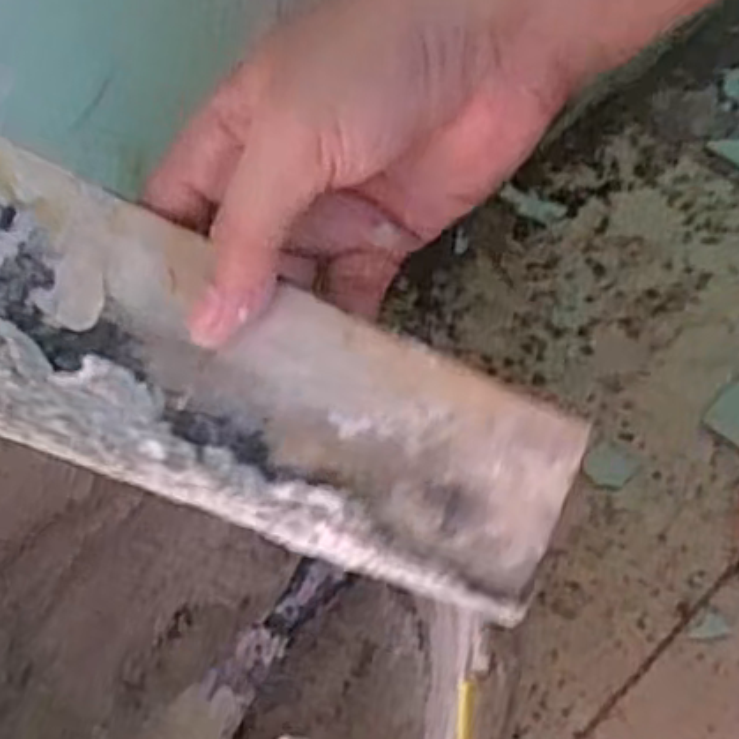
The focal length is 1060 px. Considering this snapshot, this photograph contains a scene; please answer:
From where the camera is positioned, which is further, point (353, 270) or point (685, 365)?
point (685, 365)

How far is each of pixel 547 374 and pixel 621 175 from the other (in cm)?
17.6

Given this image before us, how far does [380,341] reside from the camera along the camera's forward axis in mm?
289

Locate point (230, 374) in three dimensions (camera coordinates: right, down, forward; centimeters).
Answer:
(-3.9, 0.1, 29.5)

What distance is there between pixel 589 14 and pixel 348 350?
0.110 metres

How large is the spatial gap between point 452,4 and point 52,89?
0.194 meters

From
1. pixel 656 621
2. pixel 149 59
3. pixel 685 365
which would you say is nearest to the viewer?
pixel 149 59

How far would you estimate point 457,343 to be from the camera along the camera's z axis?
27.11 inches

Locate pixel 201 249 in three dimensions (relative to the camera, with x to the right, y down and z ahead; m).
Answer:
(-0.049, -0.035, 0.304)

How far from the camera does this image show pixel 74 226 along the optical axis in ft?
1.032

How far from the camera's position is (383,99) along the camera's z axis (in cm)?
26.3

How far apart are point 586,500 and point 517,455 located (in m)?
0.370

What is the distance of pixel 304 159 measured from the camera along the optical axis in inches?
10.46

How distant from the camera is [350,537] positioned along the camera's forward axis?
27.6 centimetres

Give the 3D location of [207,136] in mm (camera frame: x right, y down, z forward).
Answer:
(-48, -68, 306)

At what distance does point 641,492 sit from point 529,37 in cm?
40.5

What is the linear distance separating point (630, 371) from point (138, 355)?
439mm

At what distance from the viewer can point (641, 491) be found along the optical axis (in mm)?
634

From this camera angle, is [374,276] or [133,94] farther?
[133,94]

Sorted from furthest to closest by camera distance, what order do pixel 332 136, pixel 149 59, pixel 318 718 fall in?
1. pixel 318 718
2. pixel 149 59
3. pixel 332 136

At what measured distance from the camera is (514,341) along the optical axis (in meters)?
0.688

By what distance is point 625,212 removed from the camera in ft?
2.433

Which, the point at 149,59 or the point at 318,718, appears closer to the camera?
the point at 149,59
